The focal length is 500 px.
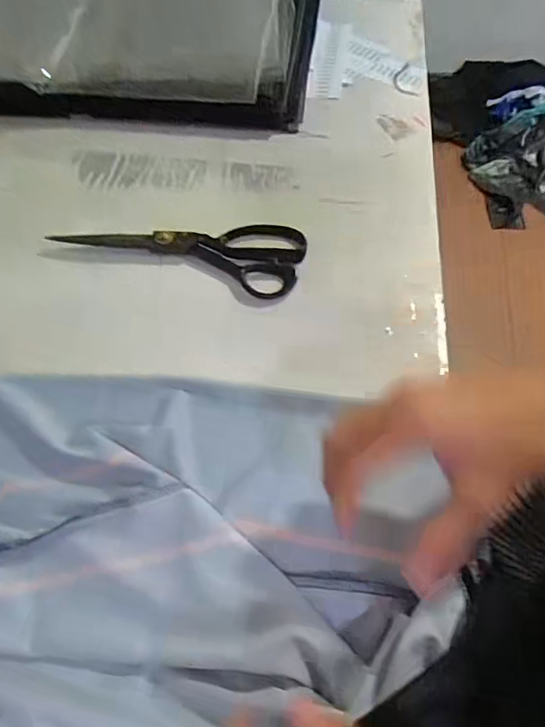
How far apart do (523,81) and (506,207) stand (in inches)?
17.75

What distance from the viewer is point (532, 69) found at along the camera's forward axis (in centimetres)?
165.2

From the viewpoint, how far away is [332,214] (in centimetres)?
49.1

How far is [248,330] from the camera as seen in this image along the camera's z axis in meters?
0.445

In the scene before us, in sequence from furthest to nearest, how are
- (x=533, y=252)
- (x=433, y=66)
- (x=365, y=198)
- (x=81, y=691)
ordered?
(x=433, y=66)
(x=533, y=252)
(x=365, y=198)
(x=81, y=691)

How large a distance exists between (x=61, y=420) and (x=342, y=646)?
0.864 feet

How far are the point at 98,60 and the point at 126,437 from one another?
433 millimetres

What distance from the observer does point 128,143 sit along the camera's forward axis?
1.849 ft

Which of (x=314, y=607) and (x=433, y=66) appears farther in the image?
(x=433, y=66)

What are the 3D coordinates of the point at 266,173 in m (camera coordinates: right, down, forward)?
(-0.006, -0.199, 0.524)

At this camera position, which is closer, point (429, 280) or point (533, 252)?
point (429, 280)

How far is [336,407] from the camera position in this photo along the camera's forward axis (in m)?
0.390

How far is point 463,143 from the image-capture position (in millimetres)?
1649

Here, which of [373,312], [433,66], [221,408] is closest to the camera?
[221,408]

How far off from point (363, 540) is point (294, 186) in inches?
13.82

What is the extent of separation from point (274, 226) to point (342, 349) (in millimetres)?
140

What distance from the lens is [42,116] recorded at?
57.6 cm

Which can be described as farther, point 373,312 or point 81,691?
point 373,312

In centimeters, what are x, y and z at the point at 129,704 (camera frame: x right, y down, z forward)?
(-8.8, 21.2, 31.0)

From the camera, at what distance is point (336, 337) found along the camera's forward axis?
0.441 m

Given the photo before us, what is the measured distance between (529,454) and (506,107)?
1.771m

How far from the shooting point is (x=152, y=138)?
0.563 meters

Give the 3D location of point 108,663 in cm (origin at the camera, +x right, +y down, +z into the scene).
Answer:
(-10.5, 19.1, 31.8)
